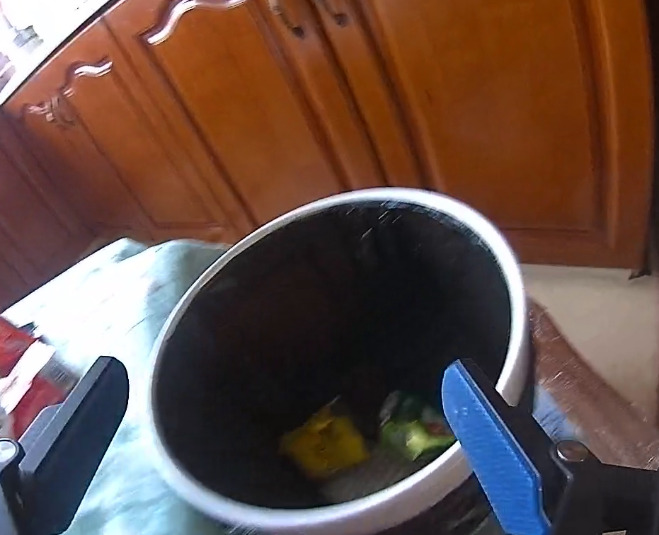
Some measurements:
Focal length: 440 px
What depth does the camera see the spot at 84,124 at in meters?
=> 1.015
Let me know the depth of the spot at 230,340. [meters]
=> 0.279
Report the depth value at the spot at 34,111. [meters]
=> 1.082
What is the distance between the camera and the spot at 484,4 in meters?
=> 0.447
The spot at 324,83: less than 1.2 m from camera?
=> Yes.
What is the distance between the camera and the spot at 482,306 in meters?
=> 0.250
Range to the spot at 434,519 in meters?
=> 0.160
